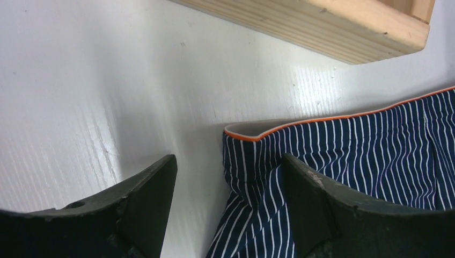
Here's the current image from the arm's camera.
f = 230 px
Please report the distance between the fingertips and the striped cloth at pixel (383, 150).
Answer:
That's about 5.5 in.
